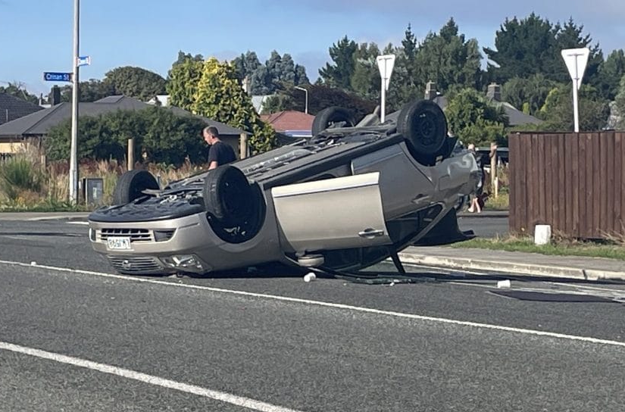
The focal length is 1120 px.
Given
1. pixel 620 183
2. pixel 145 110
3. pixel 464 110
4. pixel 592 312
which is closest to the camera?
pixel 592 312

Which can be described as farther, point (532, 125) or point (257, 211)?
point (532, 125)

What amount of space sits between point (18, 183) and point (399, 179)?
2088 centimetres

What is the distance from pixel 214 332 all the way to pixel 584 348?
117 inches

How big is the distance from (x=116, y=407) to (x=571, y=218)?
1316 centimetres

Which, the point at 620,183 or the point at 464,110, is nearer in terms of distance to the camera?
the point at 620,183

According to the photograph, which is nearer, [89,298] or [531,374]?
[531,374]

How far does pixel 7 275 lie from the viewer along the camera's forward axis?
13001mm

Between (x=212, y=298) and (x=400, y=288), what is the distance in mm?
2347

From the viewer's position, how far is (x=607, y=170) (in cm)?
1817

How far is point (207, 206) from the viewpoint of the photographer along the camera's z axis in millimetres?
12038

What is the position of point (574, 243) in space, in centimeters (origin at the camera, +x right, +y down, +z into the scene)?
(431, 62, 1842)

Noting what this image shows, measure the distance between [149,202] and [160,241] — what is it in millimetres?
905

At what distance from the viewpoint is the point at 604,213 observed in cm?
1819

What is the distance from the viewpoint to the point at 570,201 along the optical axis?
61.2ft

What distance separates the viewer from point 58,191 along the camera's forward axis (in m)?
32.0

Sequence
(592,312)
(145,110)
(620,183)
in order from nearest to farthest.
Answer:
1. (592,312)
2. (620,183)
3. (145,110)

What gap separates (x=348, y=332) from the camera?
9.34 m

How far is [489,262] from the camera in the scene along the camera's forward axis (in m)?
16.1

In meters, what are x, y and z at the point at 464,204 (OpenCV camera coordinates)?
(1.87, -0.01, 13.80)

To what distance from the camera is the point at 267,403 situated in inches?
268

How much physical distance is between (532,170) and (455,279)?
19.1 feet

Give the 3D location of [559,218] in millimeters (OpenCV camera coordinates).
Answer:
(4141, 210, 18759)
